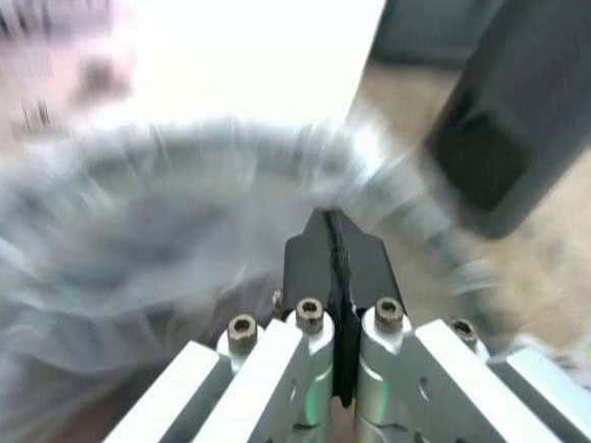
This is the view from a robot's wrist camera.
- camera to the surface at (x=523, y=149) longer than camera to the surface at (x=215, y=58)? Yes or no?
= Yes.
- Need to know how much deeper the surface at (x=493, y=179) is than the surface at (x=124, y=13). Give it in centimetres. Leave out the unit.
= 33.4
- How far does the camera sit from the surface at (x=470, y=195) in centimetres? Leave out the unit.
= 60.9
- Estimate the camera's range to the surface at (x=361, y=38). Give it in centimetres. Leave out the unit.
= 51.4
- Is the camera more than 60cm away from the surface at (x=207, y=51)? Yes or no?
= No.
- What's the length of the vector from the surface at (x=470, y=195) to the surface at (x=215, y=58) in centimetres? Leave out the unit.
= 48.6
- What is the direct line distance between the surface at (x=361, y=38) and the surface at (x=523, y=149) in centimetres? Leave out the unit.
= 29.6
